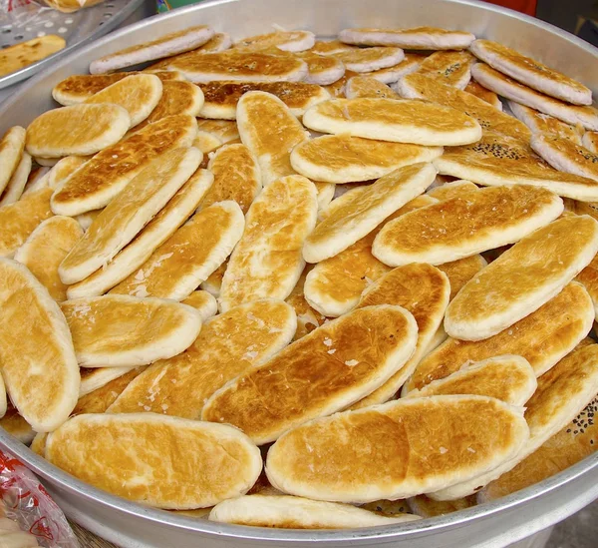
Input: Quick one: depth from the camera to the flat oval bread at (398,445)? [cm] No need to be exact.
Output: 68
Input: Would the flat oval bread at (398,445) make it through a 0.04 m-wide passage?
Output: No
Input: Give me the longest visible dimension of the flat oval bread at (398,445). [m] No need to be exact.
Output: 0.17
